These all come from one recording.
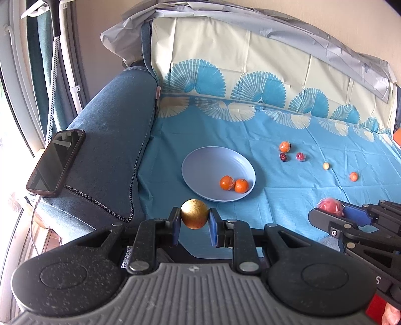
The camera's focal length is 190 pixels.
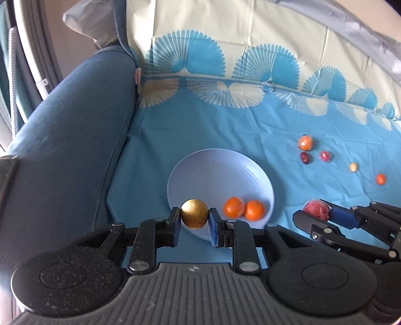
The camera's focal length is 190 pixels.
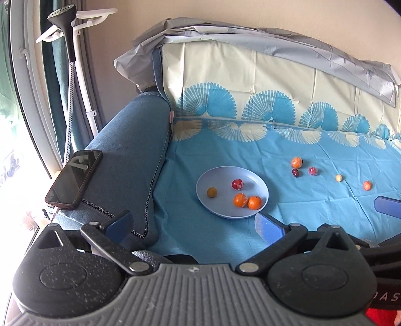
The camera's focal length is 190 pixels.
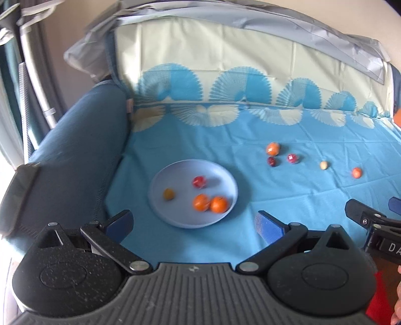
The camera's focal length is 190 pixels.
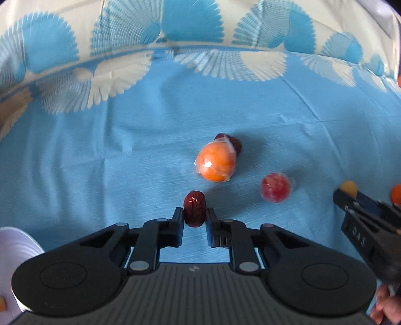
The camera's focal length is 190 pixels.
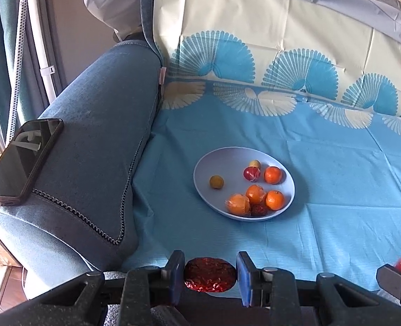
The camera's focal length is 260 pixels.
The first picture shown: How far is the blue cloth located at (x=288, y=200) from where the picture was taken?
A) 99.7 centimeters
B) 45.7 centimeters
B)
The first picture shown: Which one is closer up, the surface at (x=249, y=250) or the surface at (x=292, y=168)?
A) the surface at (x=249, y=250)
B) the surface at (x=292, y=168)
A)
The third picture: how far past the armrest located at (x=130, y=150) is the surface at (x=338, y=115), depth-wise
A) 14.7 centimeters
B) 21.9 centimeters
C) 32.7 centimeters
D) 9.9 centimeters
C)
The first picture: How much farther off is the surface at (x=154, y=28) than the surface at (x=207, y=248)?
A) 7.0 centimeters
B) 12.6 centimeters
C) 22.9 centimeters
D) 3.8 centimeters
C)
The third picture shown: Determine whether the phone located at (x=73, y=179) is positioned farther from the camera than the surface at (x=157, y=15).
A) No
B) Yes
A)
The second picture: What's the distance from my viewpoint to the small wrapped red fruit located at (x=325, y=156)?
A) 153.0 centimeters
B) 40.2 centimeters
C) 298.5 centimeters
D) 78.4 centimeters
B)
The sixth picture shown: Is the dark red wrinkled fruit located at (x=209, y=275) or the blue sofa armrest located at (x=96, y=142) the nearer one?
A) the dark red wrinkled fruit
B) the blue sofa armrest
A)
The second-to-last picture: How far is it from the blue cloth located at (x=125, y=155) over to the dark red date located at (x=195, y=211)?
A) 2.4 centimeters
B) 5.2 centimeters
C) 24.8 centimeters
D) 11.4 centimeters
D)
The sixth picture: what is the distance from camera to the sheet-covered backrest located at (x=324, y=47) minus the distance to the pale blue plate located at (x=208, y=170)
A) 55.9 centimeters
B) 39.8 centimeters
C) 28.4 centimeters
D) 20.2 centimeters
D)
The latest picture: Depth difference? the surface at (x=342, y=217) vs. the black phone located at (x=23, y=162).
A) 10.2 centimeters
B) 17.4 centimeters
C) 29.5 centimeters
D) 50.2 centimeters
B)
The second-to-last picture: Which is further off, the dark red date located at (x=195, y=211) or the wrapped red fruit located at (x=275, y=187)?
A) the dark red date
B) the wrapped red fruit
B)
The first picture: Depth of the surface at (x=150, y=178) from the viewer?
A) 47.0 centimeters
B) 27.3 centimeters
A)
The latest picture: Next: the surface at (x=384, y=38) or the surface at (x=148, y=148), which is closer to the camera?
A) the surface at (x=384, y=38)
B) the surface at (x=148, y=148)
B)
